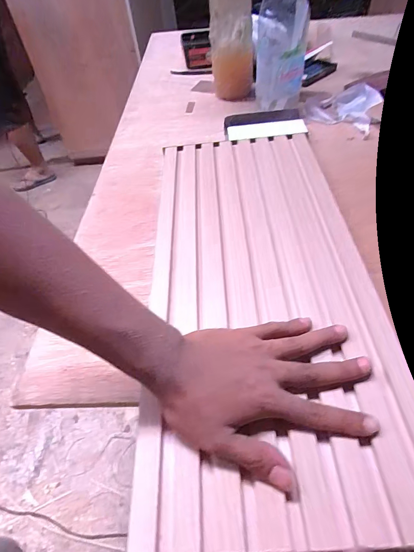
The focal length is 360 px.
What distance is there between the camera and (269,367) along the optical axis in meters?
0.30

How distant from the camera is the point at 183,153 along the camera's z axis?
624 mm

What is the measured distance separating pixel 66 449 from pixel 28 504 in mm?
167

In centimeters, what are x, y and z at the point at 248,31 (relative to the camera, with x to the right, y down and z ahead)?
(8.5, -49.6, 72.0)

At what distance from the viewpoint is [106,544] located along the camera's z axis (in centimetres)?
95.9

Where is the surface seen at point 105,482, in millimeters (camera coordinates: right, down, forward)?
(-302, 617, 1061)

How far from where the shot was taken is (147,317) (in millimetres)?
286

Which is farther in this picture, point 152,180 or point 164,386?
point 152,180

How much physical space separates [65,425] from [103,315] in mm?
1104

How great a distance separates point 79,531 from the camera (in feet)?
3.21

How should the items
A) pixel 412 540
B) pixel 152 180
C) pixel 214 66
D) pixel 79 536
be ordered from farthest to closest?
pixel 79 536 > pixel 214 66 > pixel 152 180 > pixel 412 540

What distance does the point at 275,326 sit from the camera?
340 mm

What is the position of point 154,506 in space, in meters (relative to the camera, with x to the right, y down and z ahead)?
(-0.040, 0.177, 0.274)

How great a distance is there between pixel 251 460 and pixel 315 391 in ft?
0.28

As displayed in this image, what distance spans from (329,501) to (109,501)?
97.3 cm

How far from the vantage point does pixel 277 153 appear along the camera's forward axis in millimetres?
631

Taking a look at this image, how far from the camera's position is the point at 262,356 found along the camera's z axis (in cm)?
31.0

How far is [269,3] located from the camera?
25.00 inches

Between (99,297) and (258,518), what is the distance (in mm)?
199

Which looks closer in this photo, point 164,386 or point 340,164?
point 164,386

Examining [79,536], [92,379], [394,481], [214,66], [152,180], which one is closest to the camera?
[394,481]

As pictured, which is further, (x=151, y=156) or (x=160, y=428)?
(x=151, y=156)

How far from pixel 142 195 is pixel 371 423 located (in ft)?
1.49
